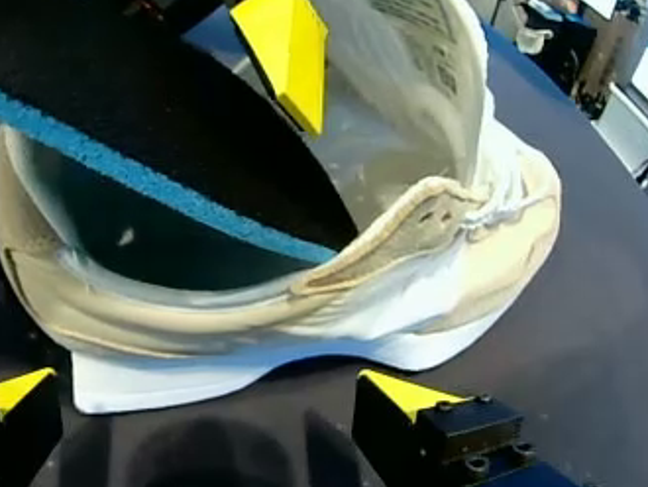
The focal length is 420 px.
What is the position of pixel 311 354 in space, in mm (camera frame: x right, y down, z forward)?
(-4, 47, 174)

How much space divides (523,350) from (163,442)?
193 millimetres

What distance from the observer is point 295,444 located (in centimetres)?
16.4

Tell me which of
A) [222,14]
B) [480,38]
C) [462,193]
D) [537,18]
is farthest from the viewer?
[537,18]

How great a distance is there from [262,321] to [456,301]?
0.301ft

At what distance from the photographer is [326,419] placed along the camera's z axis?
174 millimetres

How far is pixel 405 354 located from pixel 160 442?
0.112m

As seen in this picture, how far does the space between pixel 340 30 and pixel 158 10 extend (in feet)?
0.234

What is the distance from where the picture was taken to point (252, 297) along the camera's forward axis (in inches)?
4.39

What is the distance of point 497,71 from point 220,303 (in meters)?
0.458

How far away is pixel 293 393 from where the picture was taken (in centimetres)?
17.7

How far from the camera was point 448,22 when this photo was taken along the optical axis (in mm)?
98

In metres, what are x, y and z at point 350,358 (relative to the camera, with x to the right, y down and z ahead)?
(0.014, 0.054, 0.193)

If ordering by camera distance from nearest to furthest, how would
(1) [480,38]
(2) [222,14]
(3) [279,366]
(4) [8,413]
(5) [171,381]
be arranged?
(4) [8,413]
(1) [480,38]
(5) [171,381]
(3) [279,366]
(2) [222,14]

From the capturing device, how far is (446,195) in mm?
121

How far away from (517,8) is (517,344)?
1.989m

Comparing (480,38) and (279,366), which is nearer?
(480,38)

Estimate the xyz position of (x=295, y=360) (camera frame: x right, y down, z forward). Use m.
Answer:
(-0.011, 0.054, 0.187)

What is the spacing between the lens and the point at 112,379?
0.460 ft

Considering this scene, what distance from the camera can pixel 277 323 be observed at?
0.121 metres

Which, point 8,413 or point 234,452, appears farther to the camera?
point 234,452

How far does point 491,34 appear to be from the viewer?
0.517 meters
